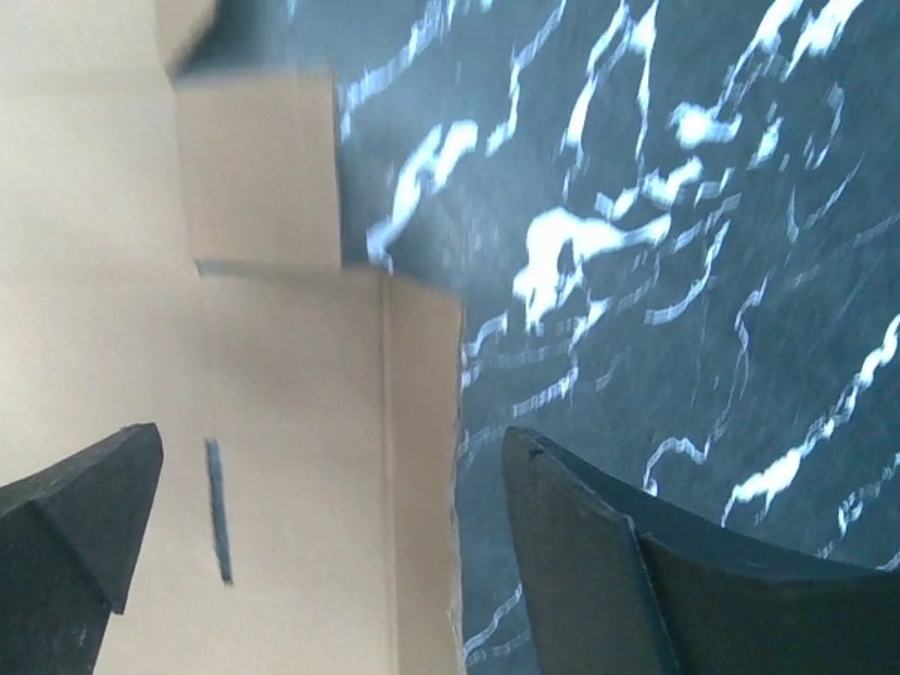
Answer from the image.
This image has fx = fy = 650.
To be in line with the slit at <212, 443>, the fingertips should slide 4.5cm left.
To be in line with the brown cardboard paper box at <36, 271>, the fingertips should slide 9.9cm left.
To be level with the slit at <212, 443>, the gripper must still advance 4.6cm.
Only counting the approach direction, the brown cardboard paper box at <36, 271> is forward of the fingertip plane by 8.0cm.
